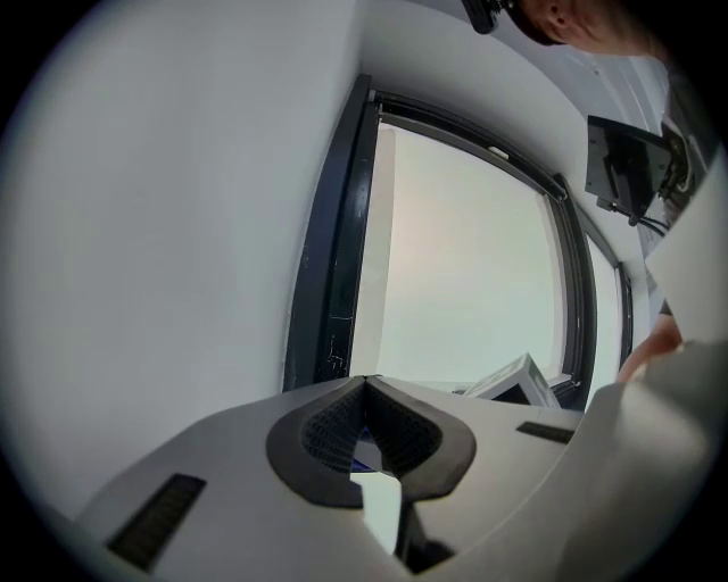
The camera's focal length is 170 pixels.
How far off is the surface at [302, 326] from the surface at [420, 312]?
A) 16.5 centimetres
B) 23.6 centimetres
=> B) 23.6 centimetres
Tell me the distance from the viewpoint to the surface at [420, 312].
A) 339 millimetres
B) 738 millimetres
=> A) 339 millimetres
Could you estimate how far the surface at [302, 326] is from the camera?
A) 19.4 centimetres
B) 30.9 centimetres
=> A) 19.4 centimetres
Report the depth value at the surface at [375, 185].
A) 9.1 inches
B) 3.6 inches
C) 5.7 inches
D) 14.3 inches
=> D) 14.3 inches
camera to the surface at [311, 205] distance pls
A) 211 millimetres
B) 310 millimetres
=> A) 211 millimetres
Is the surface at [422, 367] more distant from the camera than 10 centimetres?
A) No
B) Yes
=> B) Yes
